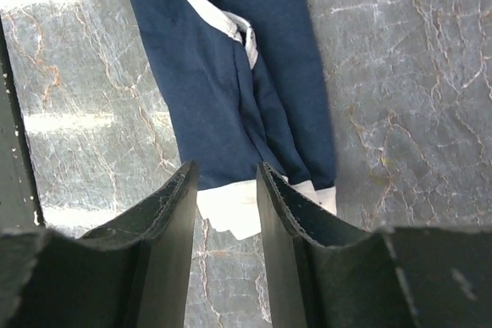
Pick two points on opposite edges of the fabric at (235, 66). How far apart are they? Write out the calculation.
Real size ≈ 8.8 cm
Edges: (158, 83), (317, 49)
Size in the image = √((317 − 158)² + (83 − 49)²) = 163 px
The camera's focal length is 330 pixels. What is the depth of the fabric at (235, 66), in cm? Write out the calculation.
Depth = focal length × real size ÷ size in the image = 330 × 8.8 ÷ 163 = 17.8 cm
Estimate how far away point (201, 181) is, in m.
0.187
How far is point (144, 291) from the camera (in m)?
0.061
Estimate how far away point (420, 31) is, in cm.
16.0
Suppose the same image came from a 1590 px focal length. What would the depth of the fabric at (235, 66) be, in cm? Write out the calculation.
Depth = focal length × real size ÷ size in the image = 1590 × 8.8 ÷ 163 = 85.8 cm
